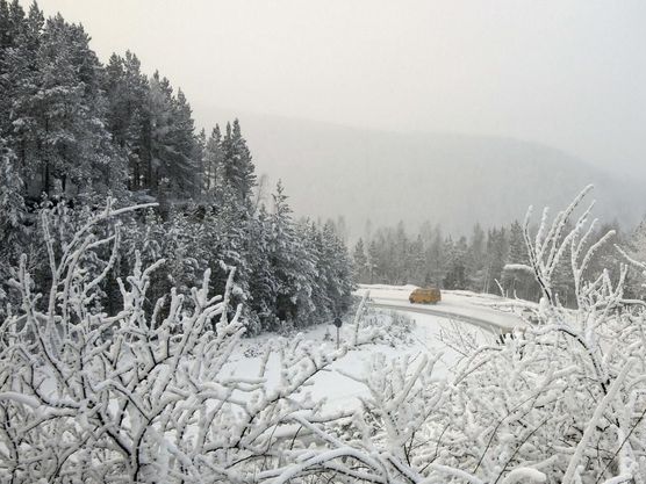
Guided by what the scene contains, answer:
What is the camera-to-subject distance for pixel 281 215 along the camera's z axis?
26.8m

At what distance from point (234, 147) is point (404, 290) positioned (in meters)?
21.8

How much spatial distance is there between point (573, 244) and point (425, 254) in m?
73.1

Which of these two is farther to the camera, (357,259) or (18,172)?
(357,259)

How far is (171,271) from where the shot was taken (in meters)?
20.7

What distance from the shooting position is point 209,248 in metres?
22.9

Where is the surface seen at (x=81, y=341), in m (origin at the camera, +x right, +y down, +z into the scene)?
(-1.11, 0.46, 2.08)

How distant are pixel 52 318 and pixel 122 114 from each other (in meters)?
43.3

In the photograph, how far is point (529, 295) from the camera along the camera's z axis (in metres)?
57.7

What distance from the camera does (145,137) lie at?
40.9 metres

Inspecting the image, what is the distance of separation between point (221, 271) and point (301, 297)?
4939 millimetres

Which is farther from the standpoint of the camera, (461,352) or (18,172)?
(18,172)

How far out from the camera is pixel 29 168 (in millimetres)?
26931

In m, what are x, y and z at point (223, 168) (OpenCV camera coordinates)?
(-9.35, -6.91, 42.32)

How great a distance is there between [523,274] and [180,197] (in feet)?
134

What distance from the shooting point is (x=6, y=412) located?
2271mm

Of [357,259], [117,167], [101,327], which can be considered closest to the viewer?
[101,327]

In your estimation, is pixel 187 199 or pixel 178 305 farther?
pixel 187 199

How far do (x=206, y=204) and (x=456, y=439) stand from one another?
35.5 m

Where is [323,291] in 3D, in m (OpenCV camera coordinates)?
(0.06, 3.12, 27.75)

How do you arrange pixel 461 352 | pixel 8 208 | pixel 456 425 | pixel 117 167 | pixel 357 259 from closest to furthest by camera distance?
pixel 456 425, pixel 461 352, pixel 8 208, pixel 117 167, pixel 357 259

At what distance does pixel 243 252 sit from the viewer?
78.3ft

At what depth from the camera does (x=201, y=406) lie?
2245 mm
